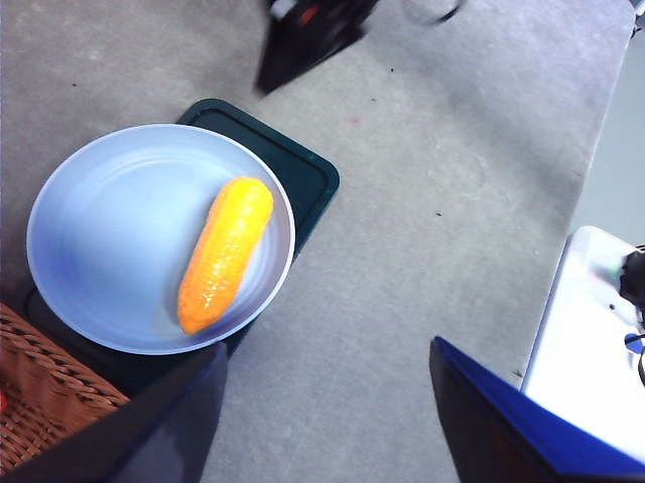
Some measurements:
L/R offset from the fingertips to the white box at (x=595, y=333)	right by 24.9 centimetres
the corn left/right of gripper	left
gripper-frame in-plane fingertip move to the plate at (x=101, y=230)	left by 19.4 centimetres, then down by 5.6 centimetres
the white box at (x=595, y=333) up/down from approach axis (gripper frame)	down by 16.2 centimetres
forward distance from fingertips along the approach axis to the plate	26.1 centimetres
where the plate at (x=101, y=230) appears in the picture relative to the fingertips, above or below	above
